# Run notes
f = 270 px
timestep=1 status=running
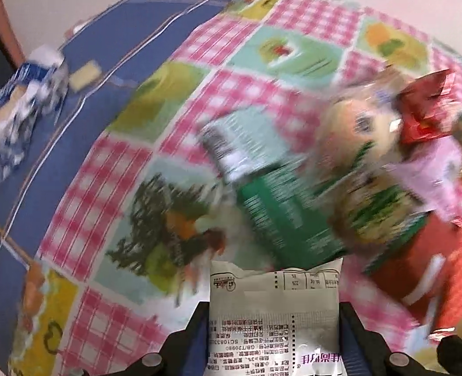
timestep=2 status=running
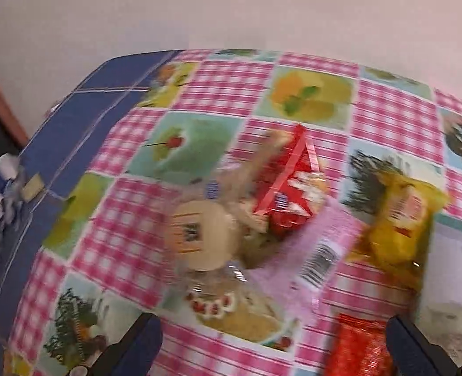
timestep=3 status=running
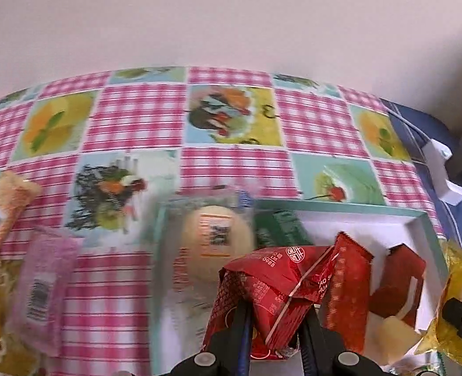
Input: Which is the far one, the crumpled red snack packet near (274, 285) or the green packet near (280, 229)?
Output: The green packet.
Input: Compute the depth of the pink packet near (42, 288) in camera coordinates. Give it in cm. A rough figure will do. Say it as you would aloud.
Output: Seventeen centimetres.
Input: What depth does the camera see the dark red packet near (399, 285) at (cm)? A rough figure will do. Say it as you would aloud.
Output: Twenty centimetres.
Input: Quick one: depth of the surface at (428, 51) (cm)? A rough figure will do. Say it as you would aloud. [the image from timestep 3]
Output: Thirty-seven centimetres.
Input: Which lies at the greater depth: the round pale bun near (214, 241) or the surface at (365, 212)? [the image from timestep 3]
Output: The surface at (365, 212).
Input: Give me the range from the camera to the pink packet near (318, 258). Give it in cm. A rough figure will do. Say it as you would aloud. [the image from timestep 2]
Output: Eighteen centimetres.
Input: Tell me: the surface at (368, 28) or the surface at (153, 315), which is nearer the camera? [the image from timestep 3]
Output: The surface at (153, 315).
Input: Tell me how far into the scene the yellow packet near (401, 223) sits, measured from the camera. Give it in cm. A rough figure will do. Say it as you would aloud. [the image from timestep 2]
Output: Eighteen centimetres.
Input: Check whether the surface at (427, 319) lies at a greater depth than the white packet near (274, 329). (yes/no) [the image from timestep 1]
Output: Yes.
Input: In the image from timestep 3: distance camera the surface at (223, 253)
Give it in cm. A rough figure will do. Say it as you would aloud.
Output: Nineteen centimetres.
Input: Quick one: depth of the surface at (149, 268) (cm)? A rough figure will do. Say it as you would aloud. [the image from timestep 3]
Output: Twenty-two centimetres.
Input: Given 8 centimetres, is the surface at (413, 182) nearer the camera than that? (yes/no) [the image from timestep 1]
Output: No.
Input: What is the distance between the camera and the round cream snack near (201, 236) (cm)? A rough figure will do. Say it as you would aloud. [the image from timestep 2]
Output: Twenty centimetres.
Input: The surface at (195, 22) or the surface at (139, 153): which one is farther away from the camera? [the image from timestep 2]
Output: The surface at (195, 22).
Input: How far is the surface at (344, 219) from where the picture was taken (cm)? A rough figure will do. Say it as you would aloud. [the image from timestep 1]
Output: Seventeen centimetres.
